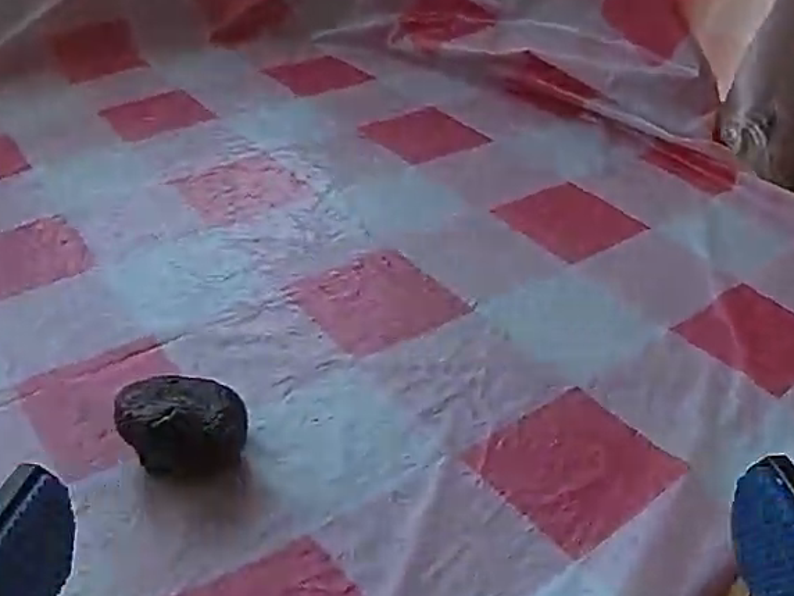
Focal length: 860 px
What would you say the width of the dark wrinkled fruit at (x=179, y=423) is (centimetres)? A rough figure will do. 4 centimetres
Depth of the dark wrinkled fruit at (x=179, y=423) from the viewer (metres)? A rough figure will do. 0.24 metres
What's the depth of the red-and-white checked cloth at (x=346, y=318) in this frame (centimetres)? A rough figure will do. 33 centimetres
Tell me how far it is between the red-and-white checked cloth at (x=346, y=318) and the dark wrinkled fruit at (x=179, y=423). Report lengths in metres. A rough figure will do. 0.10 metres
